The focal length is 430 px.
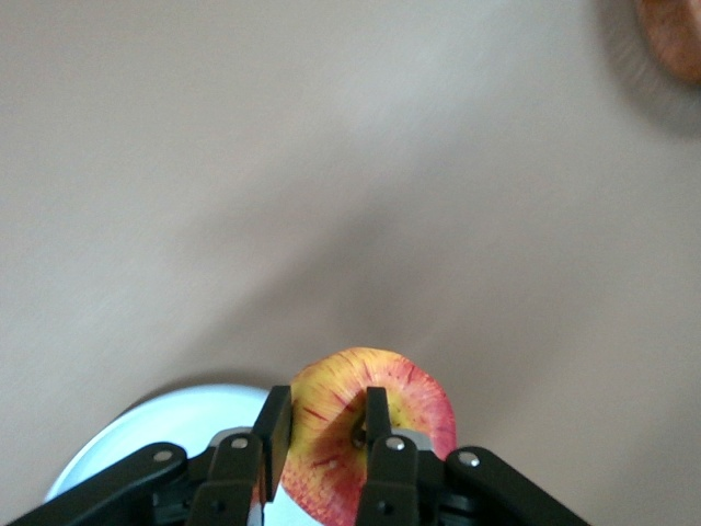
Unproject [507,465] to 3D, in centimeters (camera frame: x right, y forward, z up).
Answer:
(4.0, 10.9, -5.1)

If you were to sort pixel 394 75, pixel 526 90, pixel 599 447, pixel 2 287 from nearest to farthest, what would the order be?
pixel 2 287 < pixel 394 75 < pixel 526 90 < pixel 599 447

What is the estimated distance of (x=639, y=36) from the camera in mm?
423

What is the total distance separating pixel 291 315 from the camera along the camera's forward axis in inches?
12.70

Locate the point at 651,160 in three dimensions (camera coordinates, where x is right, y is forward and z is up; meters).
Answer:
(0.304, 0.430, 0.109)

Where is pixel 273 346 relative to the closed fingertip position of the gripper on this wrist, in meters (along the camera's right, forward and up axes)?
(-0.050, 0.154, 0.003)

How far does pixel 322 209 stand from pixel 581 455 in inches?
13.46

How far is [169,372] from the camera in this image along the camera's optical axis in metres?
0.297

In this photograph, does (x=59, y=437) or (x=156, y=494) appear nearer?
(x=156, y=494)

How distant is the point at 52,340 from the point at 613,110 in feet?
1.695

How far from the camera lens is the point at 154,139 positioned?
29.3 cm

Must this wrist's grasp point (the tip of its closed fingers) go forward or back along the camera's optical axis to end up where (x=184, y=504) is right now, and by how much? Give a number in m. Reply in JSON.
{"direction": "back", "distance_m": 0.058}

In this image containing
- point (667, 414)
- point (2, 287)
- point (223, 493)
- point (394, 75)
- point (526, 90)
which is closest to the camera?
point (223, 493)

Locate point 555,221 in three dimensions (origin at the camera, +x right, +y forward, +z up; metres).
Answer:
(0.189, 0.395, 0.043)

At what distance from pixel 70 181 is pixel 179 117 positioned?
83 mm

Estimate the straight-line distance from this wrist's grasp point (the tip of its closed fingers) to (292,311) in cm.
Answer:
16.5

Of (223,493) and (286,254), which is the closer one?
(223,493)

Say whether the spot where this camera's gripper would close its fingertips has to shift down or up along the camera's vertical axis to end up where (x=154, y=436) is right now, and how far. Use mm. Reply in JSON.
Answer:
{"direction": "down", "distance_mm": 52}

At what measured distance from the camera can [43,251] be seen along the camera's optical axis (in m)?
0.274

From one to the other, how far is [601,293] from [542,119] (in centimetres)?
17.7

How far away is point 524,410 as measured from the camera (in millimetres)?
386

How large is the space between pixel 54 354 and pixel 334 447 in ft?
0.758

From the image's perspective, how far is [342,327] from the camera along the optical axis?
0.334 metres

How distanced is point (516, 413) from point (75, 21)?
457 mm

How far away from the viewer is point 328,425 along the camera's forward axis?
0.477 ft

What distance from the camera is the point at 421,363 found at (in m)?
0.355

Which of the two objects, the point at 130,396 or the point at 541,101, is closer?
the point at 130,396
